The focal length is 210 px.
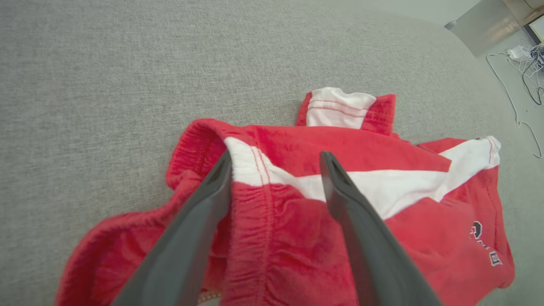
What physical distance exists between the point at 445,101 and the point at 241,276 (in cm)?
32.4

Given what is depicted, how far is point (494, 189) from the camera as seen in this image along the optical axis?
0.687ft

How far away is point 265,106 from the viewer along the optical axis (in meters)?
0.16

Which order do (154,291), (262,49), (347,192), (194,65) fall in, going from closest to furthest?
(154,291) < (347,192) < (194,65) < (262,49)

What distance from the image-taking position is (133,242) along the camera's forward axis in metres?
0.10

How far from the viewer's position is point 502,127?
0.32m

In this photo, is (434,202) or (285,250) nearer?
(285,250)

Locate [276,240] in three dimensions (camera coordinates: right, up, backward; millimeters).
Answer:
(1, -40, -86)

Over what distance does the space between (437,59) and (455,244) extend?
0.30m

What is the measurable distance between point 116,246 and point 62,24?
0.15 meters

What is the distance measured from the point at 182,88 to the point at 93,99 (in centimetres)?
5.1

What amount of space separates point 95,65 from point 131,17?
0.05 metres

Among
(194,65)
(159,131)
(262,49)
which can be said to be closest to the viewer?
(159,131)

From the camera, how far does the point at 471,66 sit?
14.58 inches

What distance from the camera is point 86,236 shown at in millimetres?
91

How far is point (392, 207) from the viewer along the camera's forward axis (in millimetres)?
122

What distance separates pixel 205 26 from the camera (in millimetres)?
172

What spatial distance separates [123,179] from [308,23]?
0.23m

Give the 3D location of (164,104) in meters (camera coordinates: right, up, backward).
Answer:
(-0.069, 0.025, -0.131)

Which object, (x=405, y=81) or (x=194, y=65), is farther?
(x=405, y=81)

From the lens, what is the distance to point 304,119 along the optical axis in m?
0.16

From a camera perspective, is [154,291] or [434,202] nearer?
[154,291]

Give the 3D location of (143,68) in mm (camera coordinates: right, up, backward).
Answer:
(-87, 51, -136)
